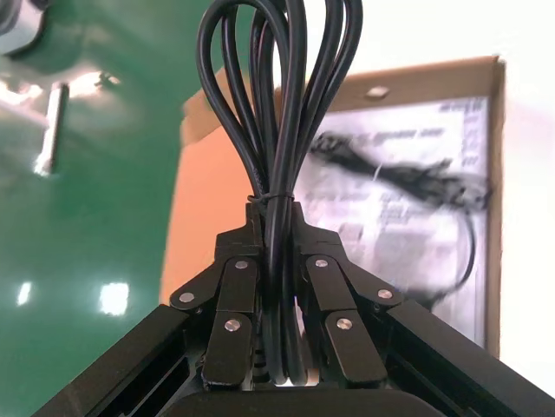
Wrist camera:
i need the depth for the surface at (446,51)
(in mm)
Looks like 356 mm.
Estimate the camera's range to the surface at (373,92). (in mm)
It's roughly 344 mm from the lens.
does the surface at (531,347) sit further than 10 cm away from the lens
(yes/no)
Yes.
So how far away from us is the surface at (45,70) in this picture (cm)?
Its depth is about 196.8 cm.
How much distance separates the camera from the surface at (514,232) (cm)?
The surface at (514,232) sits about 30.2 cm away.
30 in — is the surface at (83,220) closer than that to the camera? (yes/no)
No.
